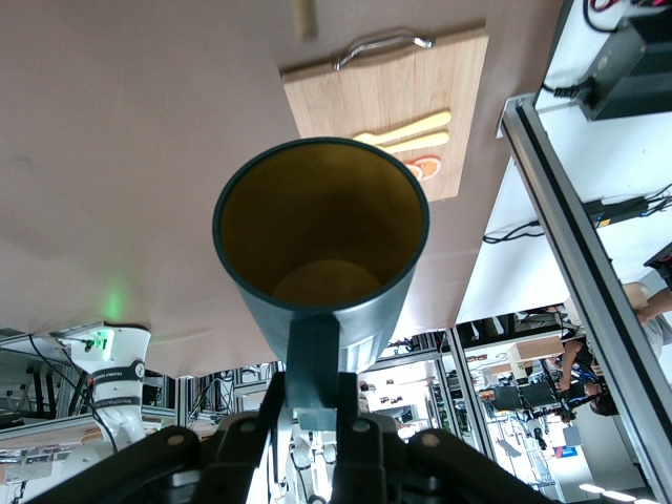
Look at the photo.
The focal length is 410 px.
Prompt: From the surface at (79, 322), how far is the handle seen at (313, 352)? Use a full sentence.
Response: Between the surface at (79, 322) and the handle seen at (313, 352), the distance is 44.3 inches.

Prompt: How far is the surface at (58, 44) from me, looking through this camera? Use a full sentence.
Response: The surface at (58, 44) appears at a camera distance of 15.9 inches.

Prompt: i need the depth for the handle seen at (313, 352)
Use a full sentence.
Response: Relative to the camera, the handle seen at (313, 352) sits at a depth of 5.4 inches.

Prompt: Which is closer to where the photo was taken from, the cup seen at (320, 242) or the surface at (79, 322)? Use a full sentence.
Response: Checking the cup seen at (320, 242) against the surface at (79, 322), the one with less depth is the cup seen at (320, 242).

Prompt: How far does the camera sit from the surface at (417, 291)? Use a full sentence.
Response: The camera is separated from the surface at (417, 291) by 48.3 inches.

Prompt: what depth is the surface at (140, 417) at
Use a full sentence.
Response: Relative to the camera, the surface at (140, 417) sits at a depth of 41.9 inches.

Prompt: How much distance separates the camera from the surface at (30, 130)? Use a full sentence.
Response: The surface at (30, 130) sits 19.3 inches from the camera.

